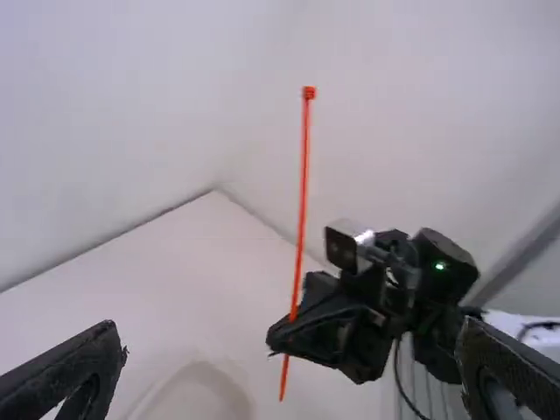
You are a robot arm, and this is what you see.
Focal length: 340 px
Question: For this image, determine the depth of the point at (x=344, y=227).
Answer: That's 12.2 inches.

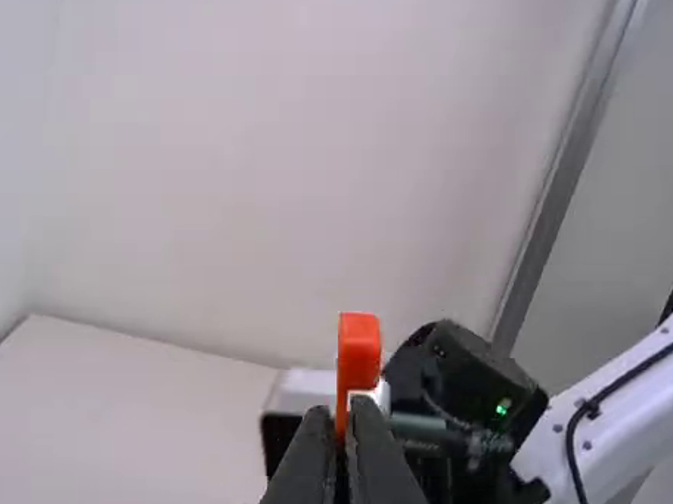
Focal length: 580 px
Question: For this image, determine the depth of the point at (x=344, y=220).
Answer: That's 37.0 inches.

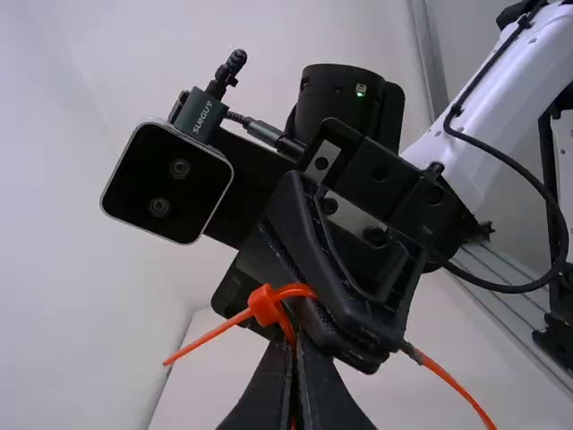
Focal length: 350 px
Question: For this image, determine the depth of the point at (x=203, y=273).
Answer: That's 39.0 inches.

